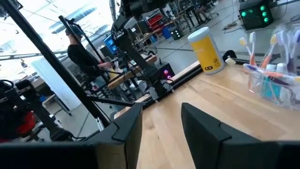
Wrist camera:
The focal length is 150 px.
Prompt: Relative to the gripper, how far over to the left or right is the station near <274, 82>?
Response: right: 302 millimetres

Prompt: I need the approach-axis distance from the fingertips to the station near <274, 82>.
Response: ~259 millimetres

